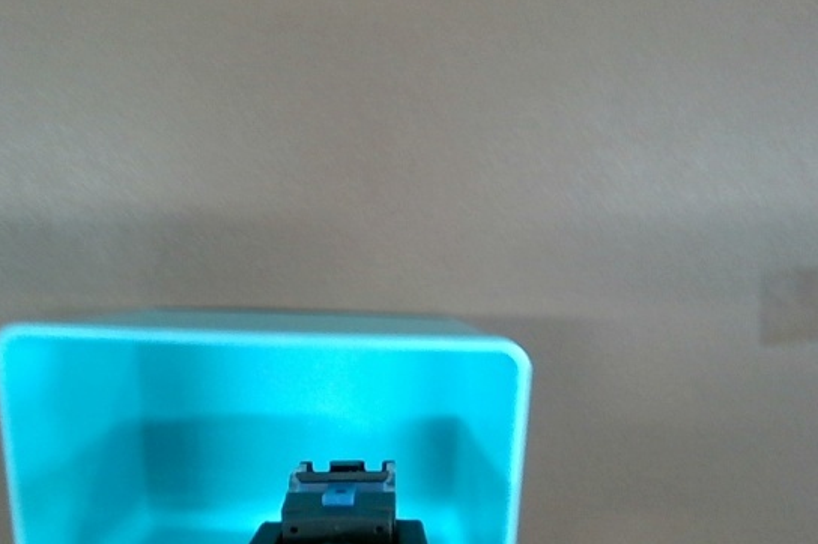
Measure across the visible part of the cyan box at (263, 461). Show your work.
True size ≈ 14.4 cm
Endpoints: (8, 473), (524, 450)
Apparent size = √((524 − 8)² + (473 − 450)²) = 517 px
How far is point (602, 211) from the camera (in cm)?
21.8
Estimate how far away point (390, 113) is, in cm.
21.1
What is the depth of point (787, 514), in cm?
24.3
